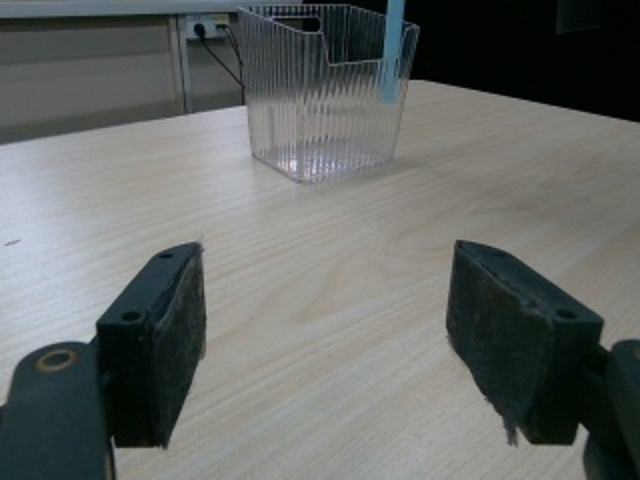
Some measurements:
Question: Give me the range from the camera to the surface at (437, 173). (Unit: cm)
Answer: Its depth is about 36.1 cm.

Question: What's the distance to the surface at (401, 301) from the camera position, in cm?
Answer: Roughly 21.4 cm.

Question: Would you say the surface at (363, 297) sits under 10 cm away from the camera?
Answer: No.

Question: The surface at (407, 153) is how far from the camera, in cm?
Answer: 40.0 cm or so.

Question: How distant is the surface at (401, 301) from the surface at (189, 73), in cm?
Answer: My estimate is 160.6 cm.

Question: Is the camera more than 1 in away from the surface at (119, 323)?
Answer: Yes.

